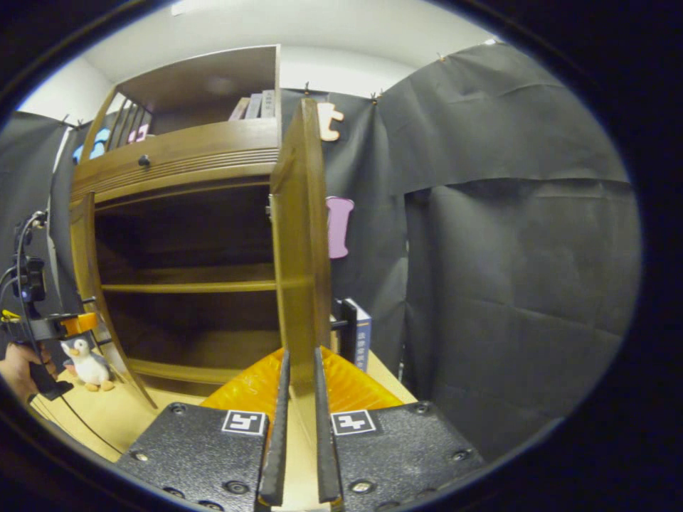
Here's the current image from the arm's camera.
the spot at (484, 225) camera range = 22.8 inches
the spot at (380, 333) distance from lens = 45.4 inches
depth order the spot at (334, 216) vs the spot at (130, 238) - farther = The spot at (334, 216)
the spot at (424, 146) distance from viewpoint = 30.6 inches
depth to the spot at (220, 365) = 19.8 inches
